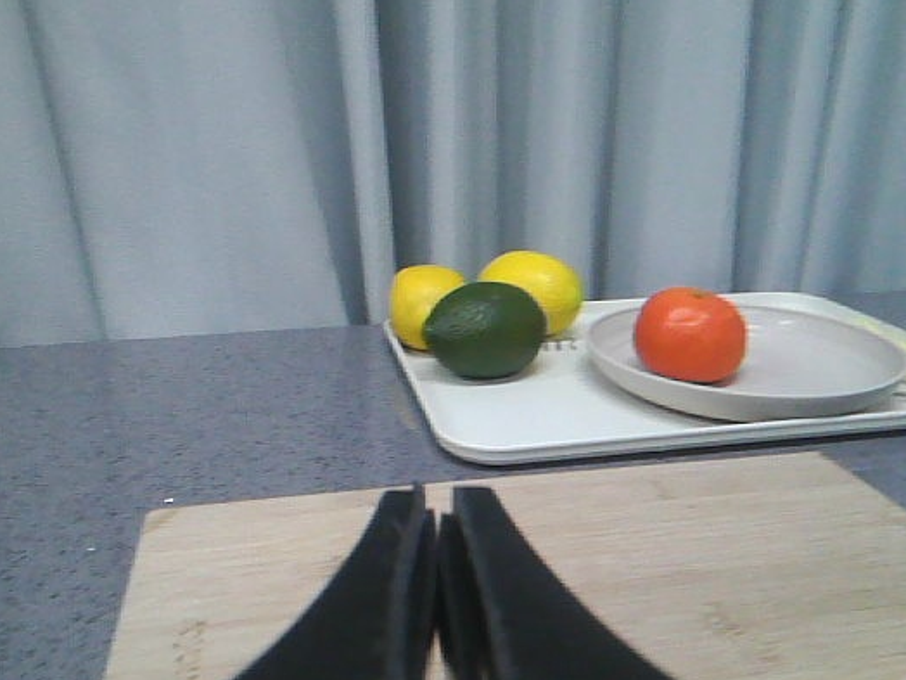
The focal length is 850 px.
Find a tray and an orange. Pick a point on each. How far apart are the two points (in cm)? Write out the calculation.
Tray: at (561, 410), depth ≈ 52.4 cm
Orange: at (690, 331), depth ≈ 52.9 cm
Difference across the image ≈ 9.5 cm
Depth difference = 52.9 - 52.4 = 0.5 cm
Straight-line distance = √(difference across the image² + depth difference²) = √(9.5² + 0.5²) = 9.5 cm
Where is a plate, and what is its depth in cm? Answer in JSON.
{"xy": [810, 365], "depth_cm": 59.6}
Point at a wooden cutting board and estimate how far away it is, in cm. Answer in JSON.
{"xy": [768, 578], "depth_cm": 33.1}
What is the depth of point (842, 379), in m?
0.568
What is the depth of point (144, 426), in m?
0.513
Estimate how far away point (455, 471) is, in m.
0.452
